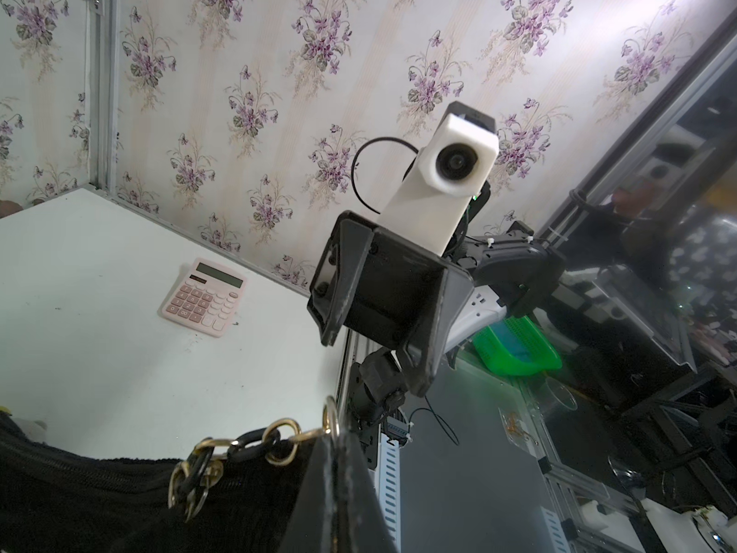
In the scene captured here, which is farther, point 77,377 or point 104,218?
point 104,218

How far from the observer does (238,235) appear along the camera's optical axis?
0.806m

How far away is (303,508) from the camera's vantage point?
2.59 inches

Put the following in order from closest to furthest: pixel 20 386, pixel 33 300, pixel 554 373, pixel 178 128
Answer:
pixel 20 386 < pixel 33 300 < pixel 178 128 < pixel 554 373

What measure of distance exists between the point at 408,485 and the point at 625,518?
1.920 feet

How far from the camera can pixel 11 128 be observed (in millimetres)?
502

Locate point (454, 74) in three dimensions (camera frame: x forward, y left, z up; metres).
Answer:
(0.623, -0.166, 0.371)

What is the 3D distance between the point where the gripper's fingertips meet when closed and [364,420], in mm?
516

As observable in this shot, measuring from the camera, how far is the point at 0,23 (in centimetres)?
43.1

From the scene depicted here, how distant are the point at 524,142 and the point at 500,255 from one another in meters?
0.385

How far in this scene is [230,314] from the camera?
0.597m

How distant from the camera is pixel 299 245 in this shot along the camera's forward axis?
81.3 cm

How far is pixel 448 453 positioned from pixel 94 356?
0.651 metres

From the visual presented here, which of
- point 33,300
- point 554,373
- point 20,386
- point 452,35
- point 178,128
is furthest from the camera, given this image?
point 554,373

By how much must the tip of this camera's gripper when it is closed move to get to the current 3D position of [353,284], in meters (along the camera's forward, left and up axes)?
(0.072, 0.000, 0.046)

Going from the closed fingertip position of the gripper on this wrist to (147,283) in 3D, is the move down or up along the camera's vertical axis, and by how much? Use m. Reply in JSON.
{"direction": "up", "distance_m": 0.036}

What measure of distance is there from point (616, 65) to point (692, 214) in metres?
0.291

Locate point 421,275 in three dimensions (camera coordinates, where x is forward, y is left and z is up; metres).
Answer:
(0.200, -0.032, 0.001)

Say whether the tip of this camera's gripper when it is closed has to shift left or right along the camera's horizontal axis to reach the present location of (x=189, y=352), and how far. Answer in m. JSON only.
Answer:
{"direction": "left", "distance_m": 0.306}

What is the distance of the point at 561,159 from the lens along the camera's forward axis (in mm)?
676

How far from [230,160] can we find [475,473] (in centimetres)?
83.8

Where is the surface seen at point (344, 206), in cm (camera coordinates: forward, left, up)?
(75.8, 6.4, 16.2)

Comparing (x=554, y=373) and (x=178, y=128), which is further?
(x=554, y=373)

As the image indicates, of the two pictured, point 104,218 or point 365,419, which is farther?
point 104,218

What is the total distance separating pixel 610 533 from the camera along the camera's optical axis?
2.329 ft

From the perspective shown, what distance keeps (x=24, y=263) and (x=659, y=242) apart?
1165mm

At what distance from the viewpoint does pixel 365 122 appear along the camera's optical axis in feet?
2.199
